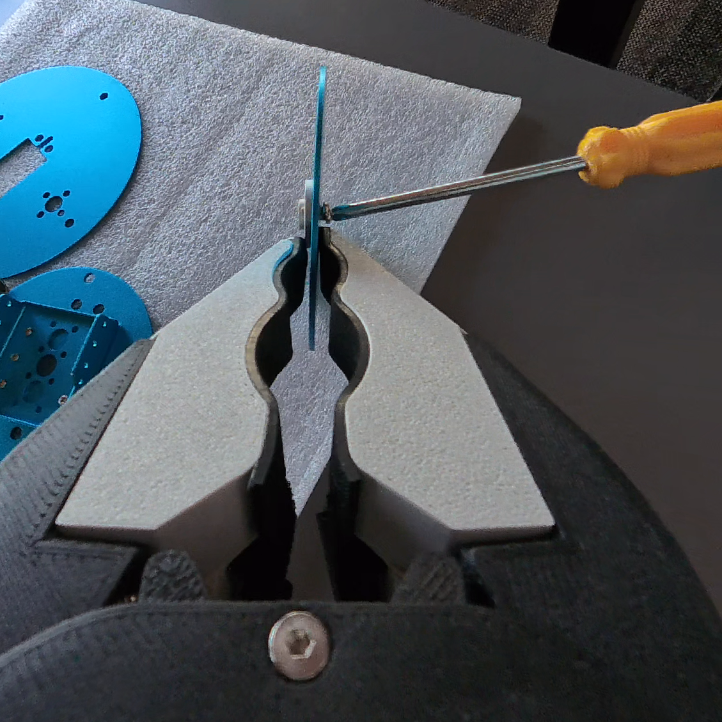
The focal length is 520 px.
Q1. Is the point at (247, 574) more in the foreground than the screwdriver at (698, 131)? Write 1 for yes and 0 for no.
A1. 0

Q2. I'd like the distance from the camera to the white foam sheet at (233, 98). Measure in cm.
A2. Roughly 21.3 cm from the viewpoint.

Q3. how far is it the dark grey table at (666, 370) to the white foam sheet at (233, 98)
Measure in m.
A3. Straight line: 0.197 m.

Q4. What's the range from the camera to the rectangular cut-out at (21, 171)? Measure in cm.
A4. I'd say 21.4 cm.

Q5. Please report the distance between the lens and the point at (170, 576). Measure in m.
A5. Maybe 0.061 m.

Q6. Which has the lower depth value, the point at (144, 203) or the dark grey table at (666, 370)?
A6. The dark grey table at (666, 370) is the nearer one.

